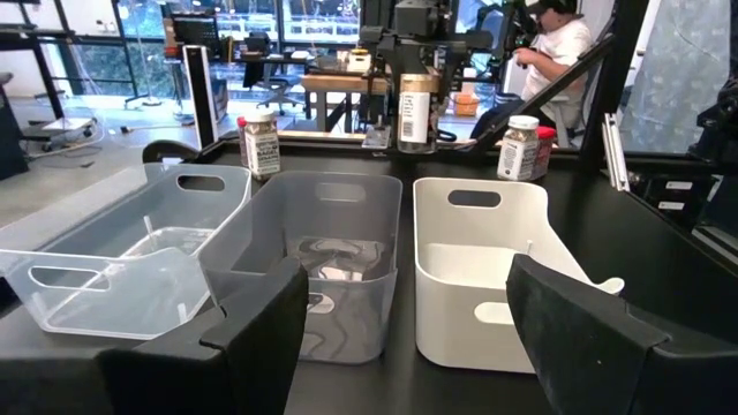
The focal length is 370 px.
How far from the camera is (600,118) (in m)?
0.707

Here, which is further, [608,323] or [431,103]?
[431,103]

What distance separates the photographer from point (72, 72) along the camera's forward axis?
3338mm

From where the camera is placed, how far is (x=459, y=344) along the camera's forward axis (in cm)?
29.9

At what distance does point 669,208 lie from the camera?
798 millimetres

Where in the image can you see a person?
[564, 46]

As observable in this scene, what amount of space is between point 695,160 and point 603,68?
0.324 m

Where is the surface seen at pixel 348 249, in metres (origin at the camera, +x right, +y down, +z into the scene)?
(-0.027, 0.043, 0.444)

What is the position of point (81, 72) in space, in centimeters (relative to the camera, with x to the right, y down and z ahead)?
(-263.5, -127.9, 335.4)

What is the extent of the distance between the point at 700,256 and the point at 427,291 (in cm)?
45.3

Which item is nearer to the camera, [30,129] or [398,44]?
[398,44]

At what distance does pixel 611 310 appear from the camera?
0.233 ft

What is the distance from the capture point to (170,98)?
3.531 meters

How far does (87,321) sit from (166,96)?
149.71 inches

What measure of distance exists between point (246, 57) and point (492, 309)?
118.90 inches

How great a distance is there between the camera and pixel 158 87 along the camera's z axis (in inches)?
136.78

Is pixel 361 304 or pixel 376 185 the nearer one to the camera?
pixel 361 304

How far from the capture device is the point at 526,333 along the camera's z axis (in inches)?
3.72
